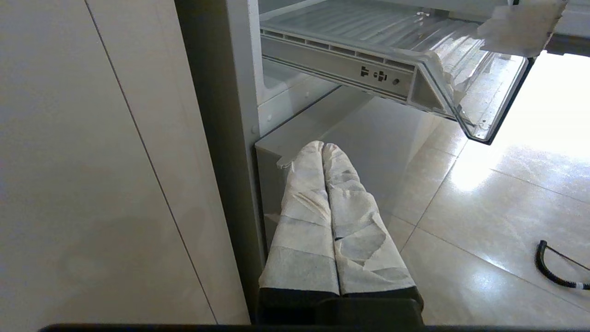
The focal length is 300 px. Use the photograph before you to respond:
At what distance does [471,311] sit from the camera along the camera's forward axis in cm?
105.8

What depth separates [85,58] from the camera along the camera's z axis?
0.211m

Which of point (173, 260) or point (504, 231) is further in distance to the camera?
point (504, 231)

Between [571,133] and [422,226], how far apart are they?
1.327 m

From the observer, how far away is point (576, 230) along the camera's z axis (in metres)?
1.318

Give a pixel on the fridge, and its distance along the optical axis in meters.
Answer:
(216,115), 0.379 meters

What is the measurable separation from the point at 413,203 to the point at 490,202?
1.281 ft

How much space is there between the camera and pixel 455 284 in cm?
112.4

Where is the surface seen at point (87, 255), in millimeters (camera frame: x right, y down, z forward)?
(-184, 78, 270)

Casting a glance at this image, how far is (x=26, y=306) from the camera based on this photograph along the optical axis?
0.809ft

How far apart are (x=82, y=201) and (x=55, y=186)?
0.025m

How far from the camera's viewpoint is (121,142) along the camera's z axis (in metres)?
0.257

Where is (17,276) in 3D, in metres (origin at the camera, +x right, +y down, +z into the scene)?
(-0.210, 0.082, 0.232)

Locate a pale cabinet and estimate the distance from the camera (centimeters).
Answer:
(92, 162), 24.3 centimeters

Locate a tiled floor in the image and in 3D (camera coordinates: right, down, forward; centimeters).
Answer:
(498, 208), at (95.8, 18.1, 139.2)

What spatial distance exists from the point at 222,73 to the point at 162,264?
23.3 centimetres

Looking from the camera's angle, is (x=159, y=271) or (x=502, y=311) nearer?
(x=159, y=271)

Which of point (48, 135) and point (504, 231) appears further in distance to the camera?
point (504, 231)

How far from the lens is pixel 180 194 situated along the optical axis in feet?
1.109

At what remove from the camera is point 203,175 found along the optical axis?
359 millimetres
